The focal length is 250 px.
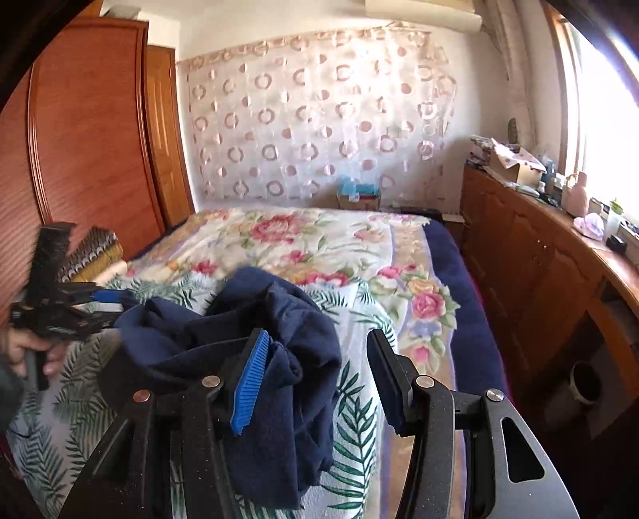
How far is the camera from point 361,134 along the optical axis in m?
1.633

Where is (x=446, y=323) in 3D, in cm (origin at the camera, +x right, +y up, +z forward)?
(36.0, -14.3, 63.1)

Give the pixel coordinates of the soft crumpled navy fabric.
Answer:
[307,343]

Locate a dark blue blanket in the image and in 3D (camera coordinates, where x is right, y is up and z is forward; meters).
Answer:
(477, 333), at (0.439, -0.168, 0.578)

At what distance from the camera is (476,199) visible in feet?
4.575

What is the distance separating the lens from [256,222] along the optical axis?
4.231ft

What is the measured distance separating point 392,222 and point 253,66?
1.646 metres

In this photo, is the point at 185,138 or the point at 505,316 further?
the point at 185,138

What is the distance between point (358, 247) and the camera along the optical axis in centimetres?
102.5

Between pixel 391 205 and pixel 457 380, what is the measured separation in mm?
1573

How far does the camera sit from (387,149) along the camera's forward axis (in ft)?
5.379

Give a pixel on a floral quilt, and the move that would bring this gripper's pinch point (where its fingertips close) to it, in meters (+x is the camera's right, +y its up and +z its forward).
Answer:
(303, 239), offset (-0.068, 0.183, 0.977)

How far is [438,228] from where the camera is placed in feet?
3.816

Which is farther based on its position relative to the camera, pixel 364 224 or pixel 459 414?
pixel 364 224

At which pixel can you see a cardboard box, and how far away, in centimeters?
(360, 200), 169.2 centimeters

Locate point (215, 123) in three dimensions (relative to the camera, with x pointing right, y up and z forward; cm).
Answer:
(-88.9, 128.3, 172.5)

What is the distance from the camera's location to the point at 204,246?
1.114 m

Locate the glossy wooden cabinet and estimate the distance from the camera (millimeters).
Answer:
[531, 255], 832 millimeters

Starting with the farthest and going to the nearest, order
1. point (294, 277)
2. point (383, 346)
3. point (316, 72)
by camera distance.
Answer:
point (316, 72), point (294, 277), point (383, 346)

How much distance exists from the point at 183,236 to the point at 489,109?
223.8 cm

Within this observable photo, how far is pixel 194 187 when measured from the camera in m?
2.106

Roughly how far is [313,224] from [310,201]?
86.3 cm
